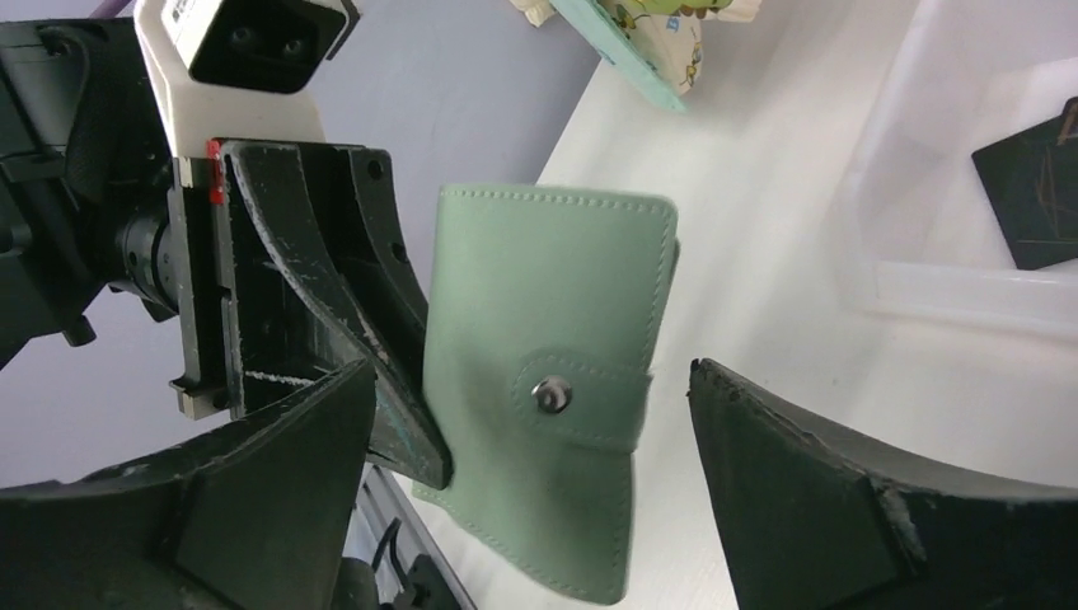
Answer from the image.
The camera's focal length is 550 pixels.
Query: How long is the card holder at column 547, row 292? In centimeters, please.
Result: About 10.5 cm.
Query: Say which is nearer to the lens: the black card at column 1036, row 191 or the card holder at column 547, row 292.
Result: The card holder is in front.
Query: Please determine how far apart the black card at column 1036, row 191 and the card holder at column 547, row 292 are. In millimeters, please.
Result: Straight line: 291 mm.
